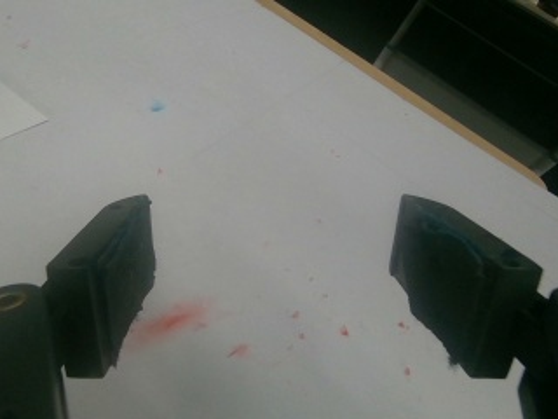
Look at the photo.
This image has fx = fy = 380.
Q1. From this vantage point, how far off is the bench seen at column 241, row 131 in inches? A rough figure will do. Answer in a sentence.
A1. The image puts the bench seen at column 241, row 131 at a depth of 11 inches.

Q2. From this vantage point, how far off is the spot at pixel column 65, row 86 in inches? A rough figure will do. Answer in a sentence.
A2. The image puts the spot at pixel column 65, row 86 at a depth of 9 inches.

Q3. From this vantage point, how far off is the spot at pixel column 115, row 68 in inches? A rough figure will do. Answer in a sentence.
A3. The image puts the spot at pixel column 115, row 68 at a depth of 10 inches.

